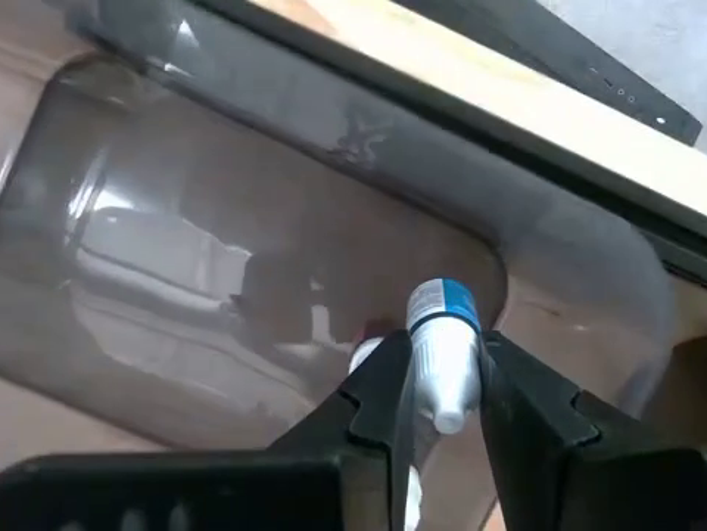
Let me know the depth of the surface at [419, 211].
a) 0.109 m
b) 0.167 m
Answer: b) 0.167 m
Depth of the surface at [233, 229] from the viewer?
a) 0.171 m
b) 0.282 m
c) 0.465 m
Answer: a) 0.171 m
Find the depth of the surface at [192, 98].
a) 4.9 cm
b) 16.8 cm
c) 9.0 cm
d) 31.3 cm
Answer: b) 16.8 cm
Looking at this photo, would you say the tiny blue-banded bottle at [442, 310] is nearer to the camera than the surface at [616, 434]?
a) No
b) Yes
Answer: a) No
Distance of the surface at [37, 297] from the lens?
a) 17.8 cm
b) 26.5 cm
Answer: a) 17.8 cm
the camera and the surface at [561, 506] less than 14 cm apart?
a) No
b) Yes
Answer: b) Yes
